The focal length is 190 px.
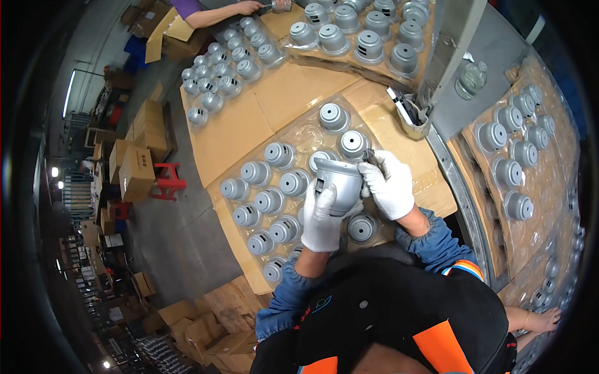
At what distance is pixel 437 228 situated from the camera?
0.264 meters

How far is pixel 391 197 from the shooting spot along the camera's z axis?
0.250 m

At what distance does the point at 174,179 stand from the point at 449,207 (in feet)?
7.405

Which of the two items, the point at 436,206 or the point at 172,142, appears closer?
the point at 436,206

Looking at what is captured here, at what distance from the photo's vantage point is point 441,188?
456 mm

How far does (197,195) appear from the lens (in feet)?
6.134

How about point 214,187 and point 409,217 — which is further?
point 214,187

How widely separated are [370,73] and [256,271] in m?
0.800

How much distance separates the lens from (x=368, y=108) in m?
0.539

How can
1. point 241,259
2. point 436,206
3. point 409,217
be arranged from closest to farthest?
point 409,217 → point 436,206 → point 241,259

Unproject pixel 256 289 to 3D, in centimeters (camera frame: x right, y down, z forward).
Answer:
(-17.5, 42.7, 67.5)

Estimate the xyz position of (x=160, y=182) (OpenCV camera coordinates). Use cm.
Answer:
(-146.5, -1.6, 161.6)

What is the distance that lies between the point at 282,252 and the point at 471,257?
560 millimetres

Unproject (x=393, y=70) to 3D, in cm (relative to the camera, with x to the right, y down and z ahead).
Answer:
(25.8, -31.3, 41.9)

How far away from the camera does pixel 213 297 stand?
1.623 meters

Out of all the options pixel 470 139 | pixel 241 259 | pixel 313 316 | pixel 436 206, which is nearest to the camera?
pixel 313 316

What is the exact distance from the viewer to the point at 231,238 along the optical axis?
715 millimetres

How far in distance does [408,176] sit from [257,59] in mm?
748

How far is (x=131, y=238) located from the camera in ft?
8.515

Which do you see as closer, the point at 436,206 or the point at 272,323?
the point at 272,323

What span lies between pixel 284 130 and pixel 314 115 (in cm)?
11.4

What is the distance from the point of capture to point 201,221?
1822 mm

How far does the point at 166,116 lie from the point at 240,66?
7.071 feet
